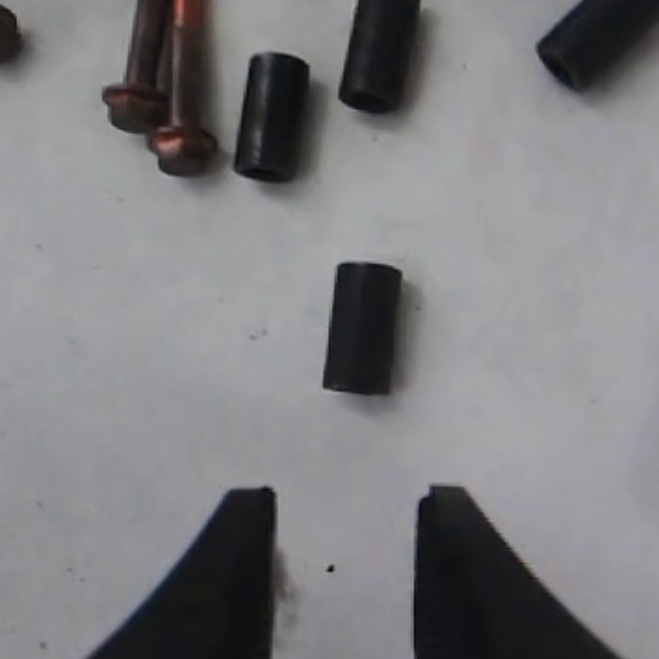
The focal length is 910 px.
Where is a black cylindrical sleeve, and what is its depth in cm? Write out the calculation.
Pixel: (366, 325)
Edge pixels: (356, 392), (371, 263)
Apparent size = √((371 − 356)² + (392 − 263)²) = 130 px
Real size ≈ 3.4 cm
Depth = focal length × real size / apparent size = 910 × 3.4 / 130 = 23.8 cm
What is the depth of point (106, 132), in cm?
28.5
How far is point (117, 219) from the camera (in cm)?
27.8
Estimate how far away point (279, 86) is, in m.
0.258
